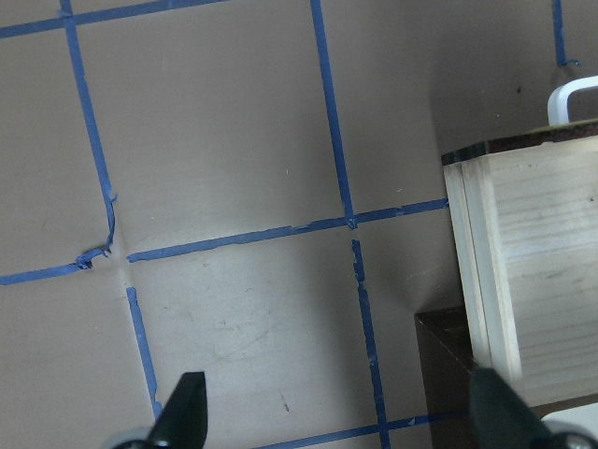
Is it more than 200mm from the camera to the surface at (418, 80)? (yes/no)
Yes.
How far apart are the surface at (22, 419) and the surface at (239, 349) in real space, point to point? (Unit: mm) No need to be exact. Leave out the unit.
246
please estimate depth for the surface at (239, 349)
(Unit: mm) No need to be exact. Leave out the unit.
467
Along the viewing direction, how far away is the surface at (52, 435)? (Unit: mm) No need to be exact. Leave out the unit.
468
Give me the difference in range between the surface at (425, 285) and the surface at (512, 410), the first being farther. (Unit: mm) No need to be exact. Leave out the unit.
353
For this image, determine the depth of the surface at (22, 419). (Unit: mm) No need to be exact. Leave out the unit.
464
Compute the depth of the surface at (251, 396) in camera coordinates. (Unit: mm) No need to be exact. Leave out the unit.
474
